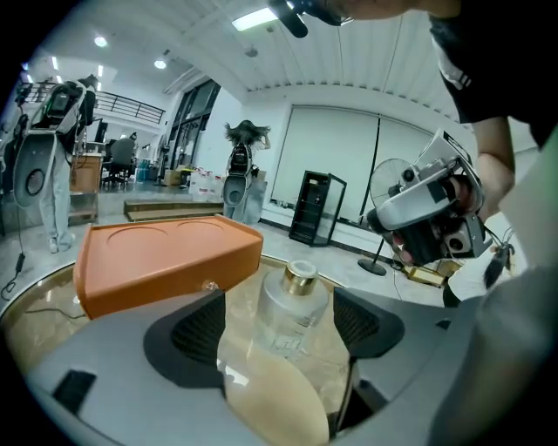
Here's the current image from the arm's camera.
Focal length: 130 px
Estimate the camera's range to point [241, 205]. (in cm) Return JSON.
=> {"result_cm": 193.3}
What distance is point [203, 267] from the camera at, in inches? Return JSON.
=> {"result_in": 5.3}
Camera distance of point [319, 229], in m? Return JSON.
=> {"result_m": 1.922}
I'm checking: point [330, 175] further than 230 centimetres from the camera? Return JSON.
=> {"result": false}
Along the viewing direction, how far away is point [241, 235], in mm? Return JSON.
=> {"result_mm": 231}
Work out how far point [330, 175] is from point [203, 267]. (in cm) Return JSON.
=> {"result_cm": 186.3}
